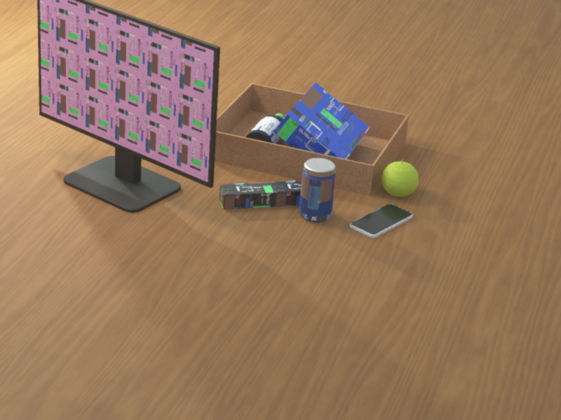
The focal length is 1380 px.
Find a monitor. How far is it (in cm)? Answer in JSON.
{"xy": [129, 99], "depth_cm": 291.7}
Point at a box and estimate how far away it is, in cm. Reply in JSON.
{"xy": [260, 194], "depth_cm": 297.0}
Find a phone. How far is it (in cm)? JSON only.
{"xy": [381, 220], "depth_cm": 295.1}
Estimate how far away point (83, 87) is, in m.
2.993
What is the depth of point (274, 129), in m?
3.207
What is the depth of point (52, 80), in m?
3.046
